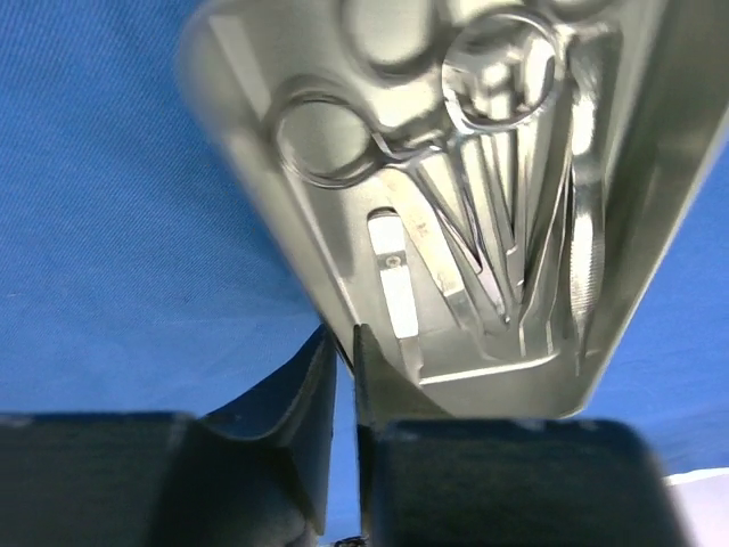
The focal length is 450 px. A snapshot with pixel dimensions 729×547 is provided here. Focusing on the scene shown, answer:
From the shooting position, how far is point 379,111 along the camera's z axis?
0.106 meters

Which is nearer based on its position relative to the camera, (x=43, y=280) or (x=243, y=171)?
(x=243, y=171)

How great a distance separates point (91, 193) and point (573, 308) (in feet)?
0.532

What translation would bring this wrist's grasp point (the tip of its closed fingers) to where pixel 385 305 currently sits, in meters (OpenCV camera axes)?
(0.013, -0.007, 0.012)

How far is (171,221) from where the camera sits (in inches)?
4.78

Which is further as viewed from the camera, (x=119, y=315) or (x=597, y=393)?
(x=597, y=393)

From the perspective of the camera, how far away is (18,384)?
17.9cm

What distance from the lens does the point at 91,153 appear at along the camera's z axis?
0.102 meters

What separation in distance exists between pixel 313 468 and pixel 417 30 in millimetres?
87

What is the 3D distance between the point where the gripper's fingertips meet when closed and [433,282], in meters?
0.034

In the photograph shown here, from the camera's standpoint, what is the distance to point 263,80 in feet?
0.319

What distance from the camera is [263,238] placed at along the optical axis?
130 mm

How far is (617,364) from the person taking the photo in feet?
0.766

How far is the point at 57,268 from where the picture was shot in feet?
0.429

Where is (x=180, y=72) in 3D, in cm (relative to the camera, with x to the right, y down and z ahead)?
(-3.7, -4.2, 9.1)

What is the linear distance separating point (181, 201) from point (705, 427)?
42.3 cm

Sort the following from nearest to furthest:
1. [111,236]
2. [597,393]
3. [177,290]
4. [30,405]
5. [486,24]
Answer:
1. [486,24]
2. [111,236]
3. [177,290]
4. [30,405]
5. [597,393]

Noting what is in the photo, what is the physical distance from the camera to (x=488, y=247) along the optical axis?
0.466 ft

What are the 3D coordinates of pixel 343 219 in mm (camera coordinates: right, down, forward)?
(-5, -17, 129)

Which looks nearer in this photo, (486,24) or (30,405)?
(486,24)

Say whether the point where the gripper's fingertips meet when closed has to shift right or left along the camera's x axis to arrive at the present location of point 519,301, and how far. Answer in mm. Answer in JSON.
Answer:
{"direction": "right", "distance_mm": 63}

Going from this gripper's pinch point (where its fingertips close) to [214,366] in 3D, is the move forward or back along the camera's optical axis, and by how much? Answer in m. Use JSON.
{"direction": "forward", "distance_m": 0.038}

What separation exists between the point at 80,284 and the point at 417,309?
4.39 inches

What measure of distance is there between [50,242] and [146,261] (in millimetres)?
25

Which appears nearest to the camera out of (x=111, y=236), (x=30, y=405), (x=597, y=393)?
(x=111, y=236)

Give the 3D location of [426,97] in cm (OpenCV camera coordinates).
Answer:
(1.5, -4.2, 10.4)

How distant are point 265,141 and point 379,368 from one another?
0.060 meters
